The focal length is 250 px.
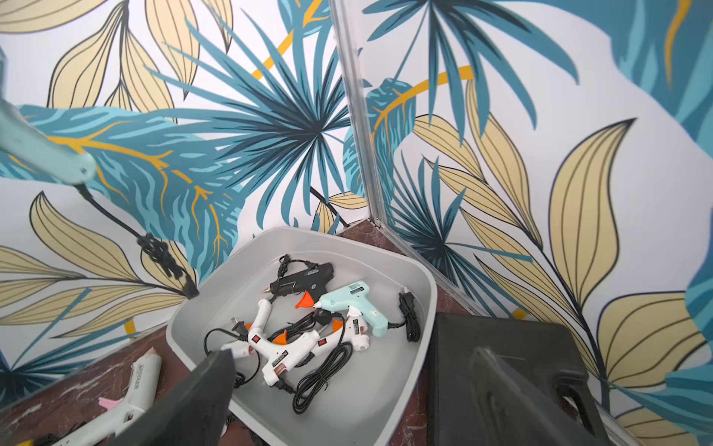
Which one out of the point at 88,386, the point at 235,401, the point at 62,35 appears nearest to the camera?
the point at 235,401

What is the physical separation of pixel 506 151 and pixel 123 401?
0.713m

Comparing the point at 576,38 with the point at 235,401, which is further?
the point at 235,401

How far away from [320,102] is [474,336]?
1.782ft

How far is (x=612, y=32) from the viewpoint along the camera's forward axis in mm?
204

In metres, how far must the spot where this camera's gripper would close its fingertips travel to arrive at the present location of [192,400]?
0.052

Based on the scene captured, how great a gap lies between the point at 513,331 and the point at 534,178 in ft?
0.674

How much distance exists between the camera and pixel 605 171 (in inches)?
9.64

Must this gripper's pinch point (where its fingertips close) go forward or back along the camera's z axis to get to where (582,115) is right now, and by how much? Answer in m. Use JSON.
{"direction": "forward", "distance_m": 0.148}

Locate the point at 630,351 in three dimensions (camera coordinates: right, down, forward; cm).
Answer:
(33.2, 14.6, 29.6)

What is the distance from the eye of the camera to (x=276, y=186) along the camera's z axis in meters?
0.630

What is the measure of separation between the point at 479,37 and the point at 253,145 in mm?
464

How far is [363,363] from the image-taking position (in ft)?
1.424

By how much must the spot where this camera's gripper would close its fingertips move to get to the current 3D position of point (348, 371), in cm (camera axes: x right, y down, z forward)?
(-0.3, 19.2, 33.3)

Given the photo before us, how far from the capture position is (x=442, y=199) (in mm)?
491

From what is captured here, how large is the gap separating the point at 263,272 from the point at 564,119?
24.91 inches

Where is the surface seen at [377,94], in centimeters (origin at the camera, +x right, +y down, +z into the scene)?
(6.0, -25.6, 55.0)

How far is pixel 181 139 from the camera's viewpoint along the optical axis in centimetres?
50.4

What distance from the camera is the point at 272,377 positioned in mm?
402

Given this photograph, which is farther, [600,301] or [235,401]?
[235,401]

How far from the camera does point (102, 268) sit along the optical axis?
52.9 centimetres

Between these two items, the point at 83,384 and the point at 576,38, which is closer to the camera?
the point at 576,38

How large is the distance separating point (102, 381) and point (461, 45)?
0.864 meters

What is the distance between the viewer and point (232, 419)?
0.405 metres

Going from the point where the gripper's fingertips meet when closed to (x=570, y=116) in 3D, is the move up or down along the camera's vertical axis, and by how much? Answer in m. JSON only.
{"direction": "up", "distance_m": 0.147}

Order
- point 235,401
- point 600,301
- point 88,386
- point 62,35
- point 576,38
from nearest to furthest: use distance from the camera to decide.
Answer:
point 576,38
point 600,301
point 235,401
point 62,35
point 88,386

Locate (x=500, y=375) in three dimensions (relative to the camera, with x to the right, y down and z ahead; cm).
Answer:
(4.7, 4.5, 7.8)
